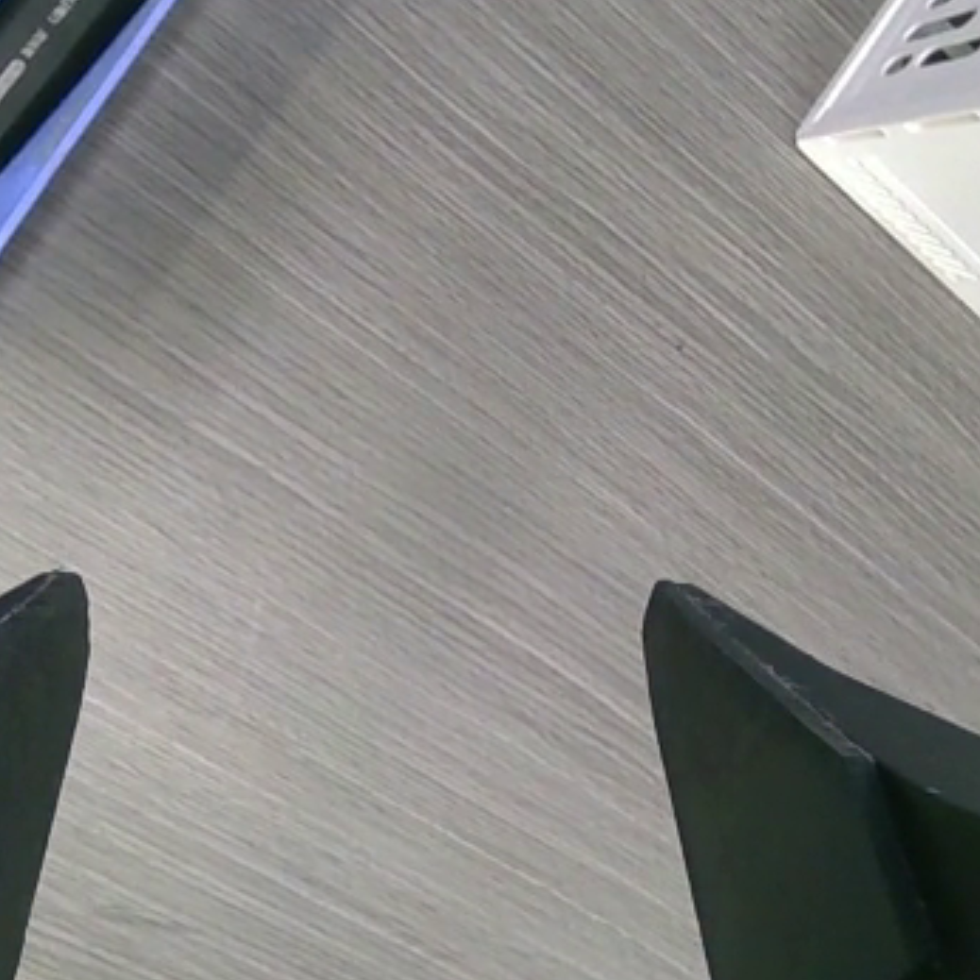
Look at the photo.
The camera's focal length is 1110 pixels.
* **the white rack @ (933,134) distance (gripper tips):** 9.4 in
